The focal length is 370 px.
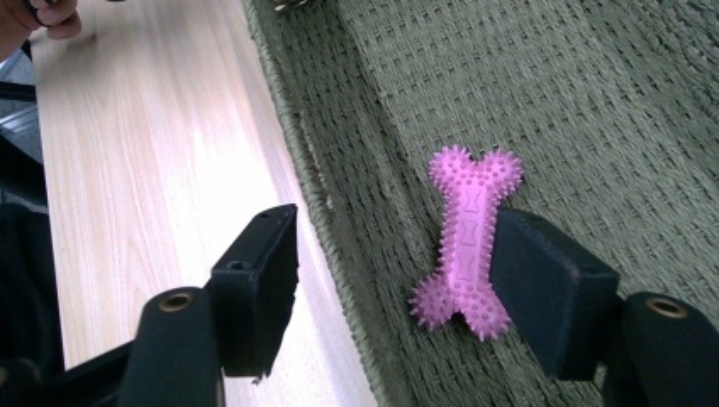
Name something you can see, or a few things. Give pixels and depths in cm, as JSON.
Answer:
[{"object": "toy", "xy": [468, 229], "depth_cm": 22.0}]

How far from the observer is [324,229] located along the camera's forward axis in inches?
5.65

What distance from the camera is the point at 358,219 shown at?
265mm

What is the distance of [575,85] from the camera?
26.4cm

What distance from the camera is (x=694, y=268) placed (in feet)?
0.722

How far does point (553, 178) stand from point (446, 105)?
0.092 meters

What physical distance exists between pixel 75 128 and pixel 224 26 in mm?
170

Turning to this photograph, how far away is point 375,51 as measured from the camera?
303 millimetres

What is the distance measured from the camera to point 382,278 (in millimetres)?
250

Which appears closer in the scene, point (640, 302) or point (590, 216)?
point (640, 302)

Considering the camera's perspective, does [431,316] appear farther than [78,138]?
No

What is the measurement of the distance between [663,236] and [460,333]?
0.460 ft

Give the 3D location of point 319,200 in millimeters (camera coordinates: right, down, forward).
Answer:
(-16, -1, 148)

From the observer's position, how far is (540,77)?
0.890 feet

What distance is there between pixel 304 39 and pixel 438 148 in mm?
154

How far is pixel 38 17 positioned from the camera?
0.339 metres

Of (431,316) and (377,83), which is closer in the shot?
(431,316)

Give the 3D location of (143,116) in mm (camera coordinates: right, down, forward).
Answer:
(-196, -79, 333)
